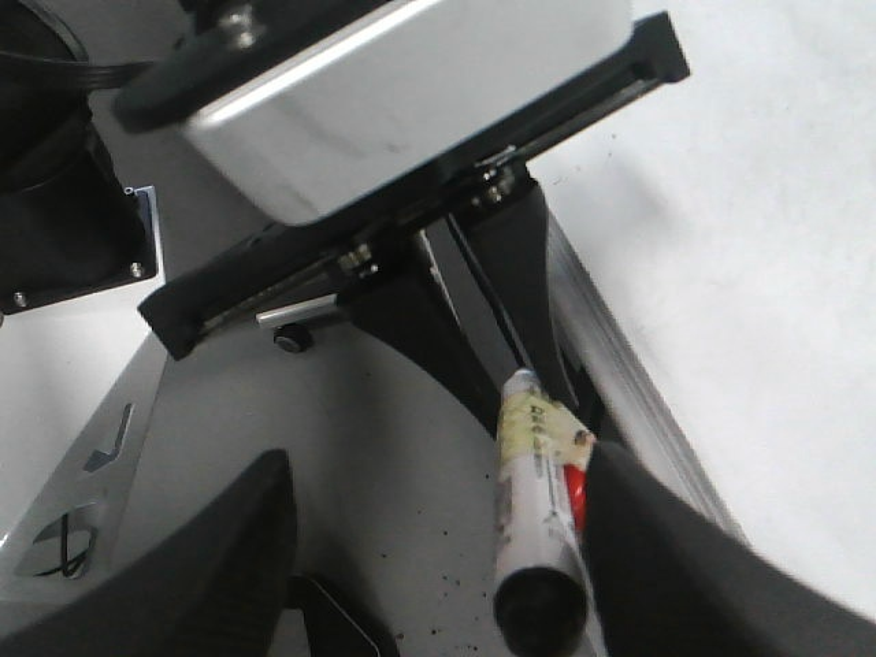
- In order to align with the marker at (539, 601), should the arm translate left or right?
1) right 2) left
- 1) right
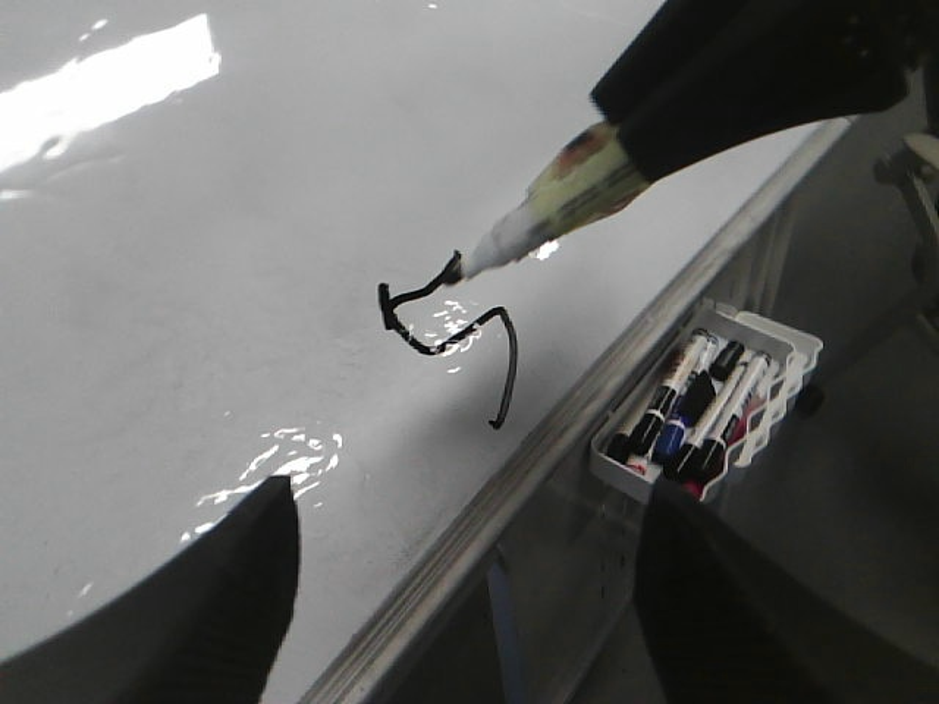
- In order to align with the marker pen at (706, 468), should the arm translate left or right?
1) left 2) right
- 2) right
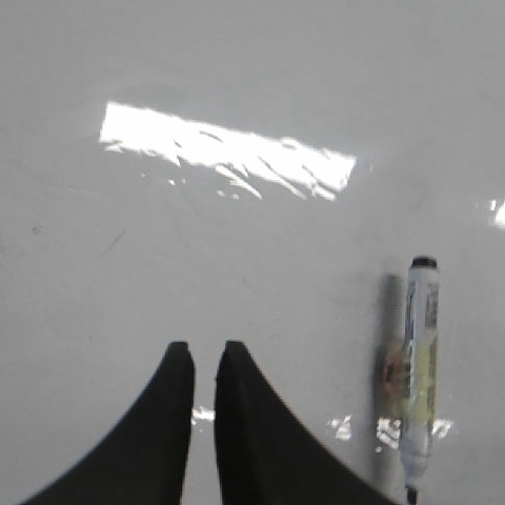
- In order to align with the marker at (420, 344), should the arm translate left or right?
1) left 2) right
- 2) right
